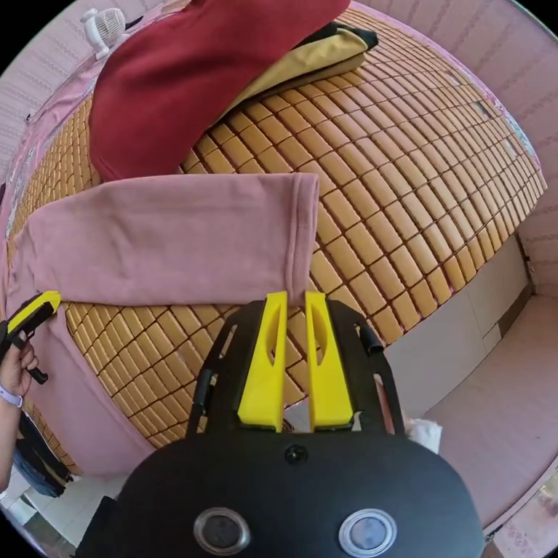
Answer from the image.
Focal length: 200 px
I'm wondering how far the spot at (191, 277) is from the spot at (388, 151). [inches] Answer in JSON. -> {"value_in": 9.1}
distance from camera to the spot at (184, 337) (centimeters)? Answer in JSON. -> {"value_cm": 19.0}
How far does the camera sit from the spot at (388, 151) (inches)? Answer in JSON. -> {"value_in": 6.6}
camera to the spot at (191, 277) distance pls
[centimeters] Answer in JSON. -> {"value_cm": 18.1}
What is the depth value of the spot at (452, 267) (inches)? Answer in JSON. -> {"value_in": 6.2}
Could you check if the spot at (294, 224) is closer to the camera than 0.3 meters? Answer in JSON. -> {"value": true}
